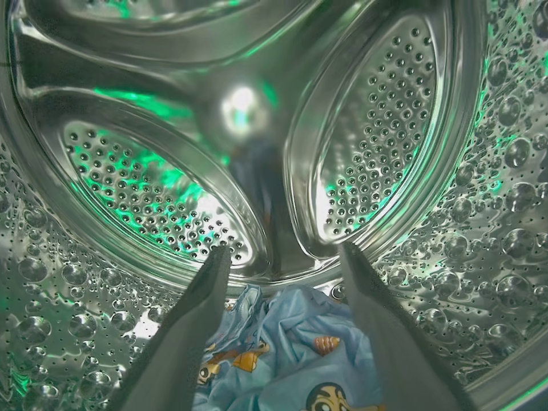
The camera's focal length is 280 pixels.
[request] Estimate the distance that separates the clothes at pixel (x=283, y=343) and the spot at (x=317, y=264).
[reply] Approx. 223 mm.
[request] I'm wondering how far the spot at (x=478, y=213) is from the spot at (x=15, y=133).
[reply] Approx. 478 mm.
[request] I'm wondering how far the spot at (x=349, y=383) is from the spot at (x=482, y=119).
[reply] Approx. 278 mm.
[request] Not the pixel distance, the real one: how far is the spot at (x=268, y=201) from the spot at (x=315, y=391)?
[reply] Approx. 254 mm.
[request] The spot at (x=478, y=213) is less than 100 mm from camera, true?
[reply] No.
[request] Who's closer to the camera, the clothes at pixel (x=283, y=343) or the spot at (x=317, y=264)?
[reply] The clothes at pixel (x=283, y=343).
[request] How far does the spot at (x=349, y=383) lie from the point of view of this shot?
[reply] Approx. 143 mm.
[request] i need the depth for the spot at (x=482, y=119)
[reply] Approx. 274 mm.
